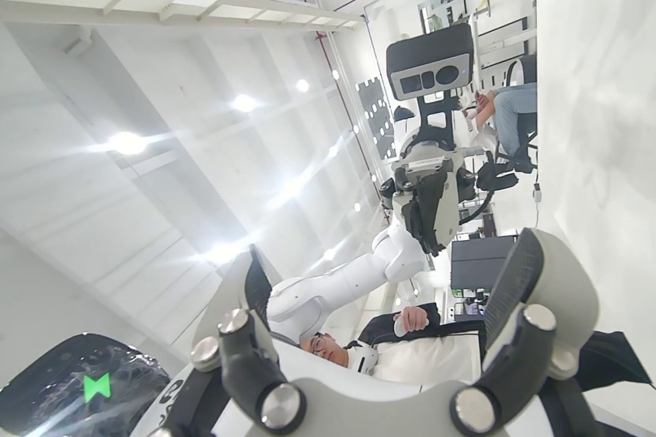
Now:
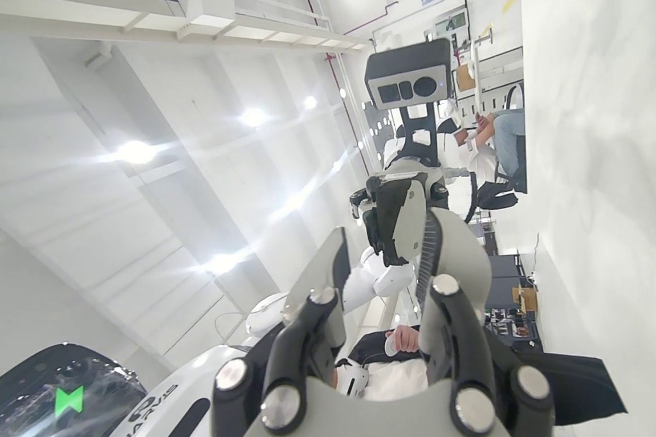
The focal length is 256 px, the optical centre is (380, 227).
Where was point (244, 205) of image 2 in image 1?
[241, 194]
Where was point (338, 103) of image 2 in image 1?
[331, 85]
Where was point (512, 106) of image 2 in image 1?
[512, 82]
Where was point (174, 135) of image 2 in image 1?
[164, 124]
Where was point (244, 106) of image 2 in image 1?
[234, 92]
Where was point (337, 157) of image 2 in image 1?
[332, 142]
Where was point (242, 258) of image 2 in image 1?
[242, 248]
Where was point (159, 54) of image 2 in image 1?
[142, 38]
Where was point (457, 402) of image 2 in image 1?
on the gripper
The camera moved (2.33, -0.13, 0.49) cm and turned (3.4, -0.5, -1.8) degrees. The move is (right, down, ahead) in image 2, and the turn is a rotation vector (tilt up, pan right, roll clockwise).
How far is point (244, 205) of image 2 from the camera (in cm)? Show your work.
Match in image 1: (241, 194)
Lens distortion: small
With the camera's turn undone = (241, 194) rotated by (-3.4, 0.5, 1.8) degrees = (246, 205)
Shift in x = 246 − 244 = 2 px, too small to triangulate
Depth ≈ 459.3 cm
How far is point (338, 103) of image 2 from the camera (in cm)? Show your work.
Match in image 1: (331, 85)
Lens distortion: small
With the camera's turn undone = (331, 85) rotated by (-3.4, 0.5, 1.8) degrees = (339, 103)
Shift in x = 339 − 338 = 1 px, too small to triangulate
Depth ≈ 653.9 cm
